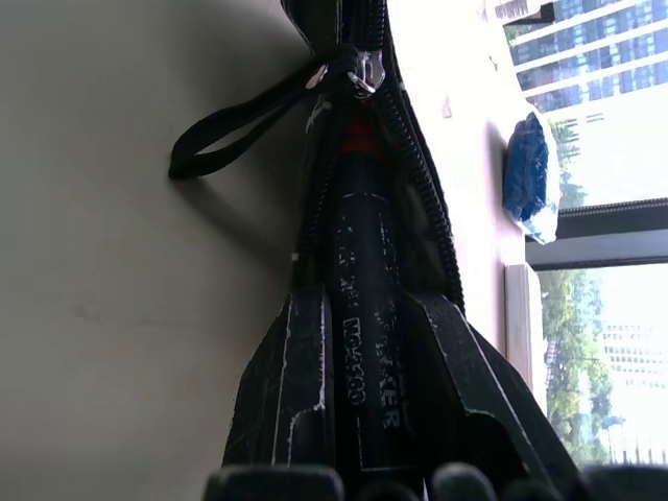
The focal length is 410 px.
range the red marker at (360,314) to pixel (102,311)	0.070 meters
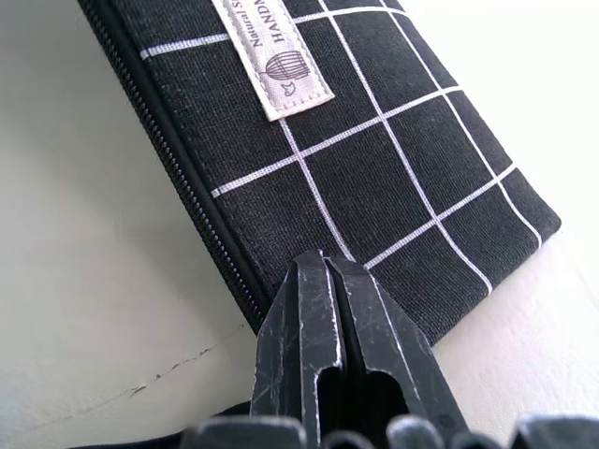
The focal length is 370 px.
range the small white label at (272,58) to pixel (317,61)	0.017 meters
